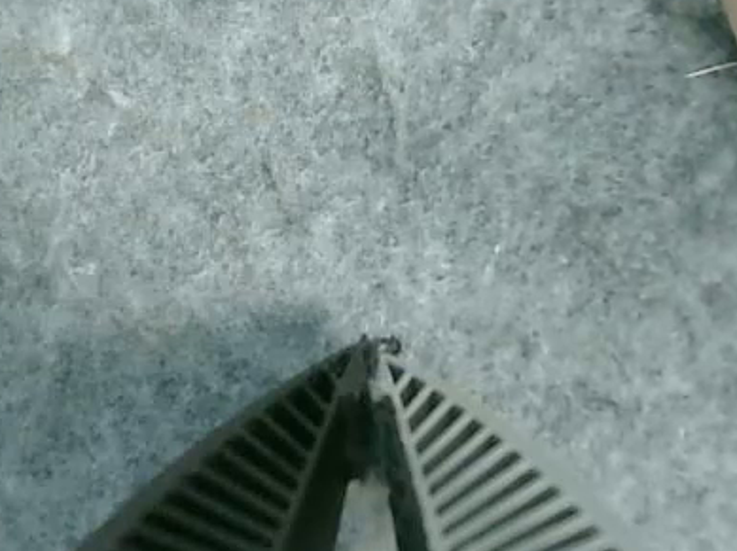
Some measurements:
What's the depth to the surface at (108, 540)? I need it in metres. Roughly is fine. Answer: ~0.09 metres
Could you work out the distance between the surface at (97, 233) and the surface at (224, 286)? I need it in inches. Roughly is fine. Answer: ~1 inch
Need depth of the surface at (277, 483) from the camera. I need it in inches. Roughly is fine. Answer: ~4 inches
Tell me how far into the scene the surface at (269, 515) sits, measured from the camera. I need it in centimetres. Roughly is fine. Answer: ~10 centimetres
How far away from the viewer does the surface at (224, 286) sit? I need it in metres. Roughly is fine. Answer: ~0.14 metres
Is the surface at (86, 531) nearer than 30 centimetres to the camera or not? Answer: yes
